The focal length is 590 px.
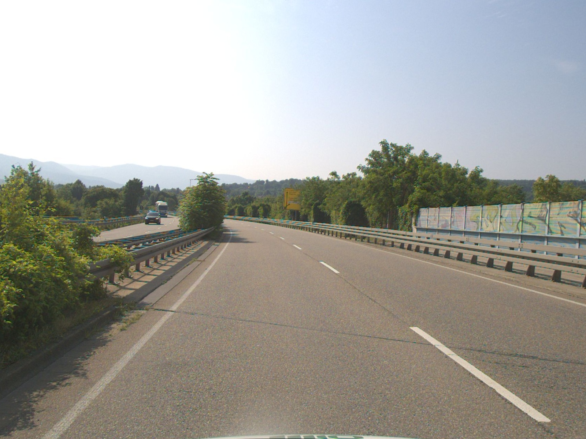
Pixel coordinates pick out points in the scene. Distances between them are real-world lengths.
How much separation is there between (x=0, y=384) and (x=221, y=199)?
108 feet

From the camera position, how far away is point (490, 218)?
25576 millimetres

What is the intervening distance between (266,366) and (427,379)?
1.61 meters

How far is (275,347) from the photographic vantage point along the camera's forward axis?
6.94 m

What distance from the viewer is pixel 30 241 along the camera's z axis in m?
6.98

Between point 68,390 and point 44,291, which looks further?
point 44,291

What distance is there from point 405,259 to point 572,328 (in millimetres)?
12720

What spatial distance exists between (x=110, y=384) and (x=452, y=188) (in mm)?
34195

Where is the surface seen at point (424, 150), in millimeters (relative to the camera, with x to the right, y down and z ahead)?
(10276, -5125, 46422)

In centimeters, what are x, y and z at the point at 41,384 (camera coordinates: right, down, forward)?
(-232, 145, 544)

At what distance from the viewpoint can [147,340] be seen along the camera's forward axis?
7260 mm

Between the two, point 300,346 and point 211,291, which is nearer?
point 300,346

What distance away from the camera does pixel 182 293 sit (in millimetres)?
11700

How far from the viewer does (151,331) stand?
786cm

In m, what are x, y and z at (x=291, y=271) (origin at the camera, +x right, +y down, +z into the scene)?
(-0.05, 1.38, 16.35)

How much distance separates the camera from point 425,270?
17.0m

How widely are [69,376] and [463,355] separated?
4223 mm

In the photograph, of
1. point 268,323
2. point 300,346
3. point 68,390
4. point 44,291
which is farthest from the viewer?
point 268,323

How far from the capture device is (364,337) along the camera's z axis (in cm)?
769

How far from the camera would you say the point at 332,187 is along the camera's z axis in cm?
7140

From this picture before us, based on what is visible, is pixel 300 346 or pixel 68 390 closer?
pixel 68 390

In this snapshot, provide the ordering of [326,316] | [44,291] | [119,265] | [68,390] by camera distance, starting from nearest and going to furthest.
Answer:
[68,390] < [44,291] < [326,316] < [119,265]

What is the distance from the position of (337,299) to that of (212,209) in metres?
27.0
